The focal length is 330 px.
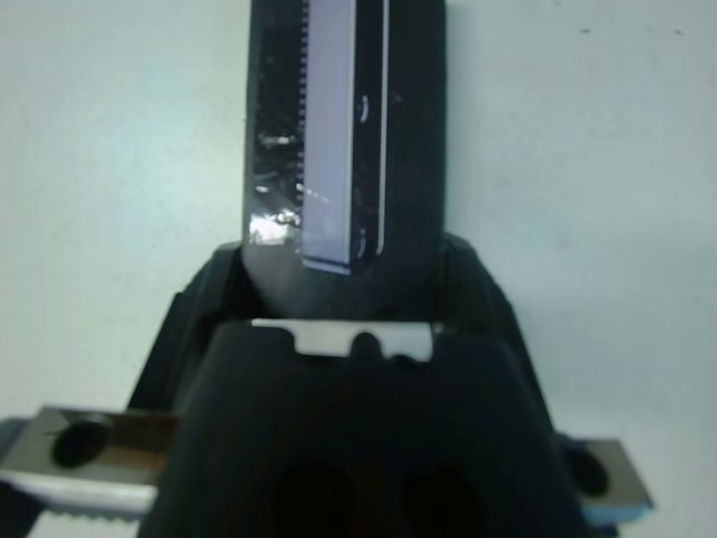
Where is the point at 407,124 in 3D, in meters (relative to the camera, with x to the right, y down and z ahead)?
(0.020, -0.044, 0.100)

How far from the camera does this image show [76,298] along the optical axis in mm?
127

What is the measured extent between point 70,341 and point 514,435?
0.15m

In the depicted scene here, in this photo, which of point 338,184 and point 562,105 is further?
point 562,105

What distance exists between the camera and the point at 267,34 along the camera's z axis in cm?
10.1

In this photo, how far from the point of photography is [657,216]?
4.69 inches

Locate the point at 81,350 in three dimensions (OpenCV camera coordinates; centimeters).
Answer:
(-10.2, 3.1, 12.8)

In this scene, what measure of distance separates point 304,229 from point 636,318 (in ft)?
0.42

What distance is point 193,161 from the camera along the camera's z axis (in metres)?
0.12

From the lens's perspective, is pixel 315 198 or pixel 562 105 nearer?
pixel 315 198

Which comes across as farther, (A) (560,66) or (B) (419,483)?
(A) (560,66)

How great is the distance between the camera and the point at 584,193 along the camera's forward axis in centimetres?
12.1

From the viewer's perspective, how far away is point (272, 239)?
0.325 ft

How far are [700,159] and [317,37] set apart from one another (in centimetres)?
14.5

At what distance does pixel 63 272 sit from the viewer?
127 millimetres

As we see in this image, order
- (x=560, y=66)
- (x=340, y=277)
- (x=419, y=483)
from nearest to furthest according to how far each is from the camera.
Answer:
(x=419, y=483) → (x=340, y=277) → (x=560, y=66)

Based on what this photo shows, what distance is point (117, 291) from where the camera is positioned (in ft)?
0.41

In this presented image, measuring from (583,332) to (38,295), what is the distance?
8.23 inches

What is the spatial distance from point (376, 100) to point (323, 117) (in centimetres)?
1.7

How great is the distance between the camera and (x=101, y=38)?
0.12m

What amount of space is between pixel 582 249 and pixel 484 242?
3.6cm

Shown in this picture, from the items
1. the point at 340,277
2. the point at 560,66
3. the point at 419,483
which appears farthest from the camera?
the point at 560,66

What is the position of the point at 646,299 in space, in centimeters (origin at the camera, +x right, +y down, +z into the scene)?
(11.3, 1.1, 12.1)
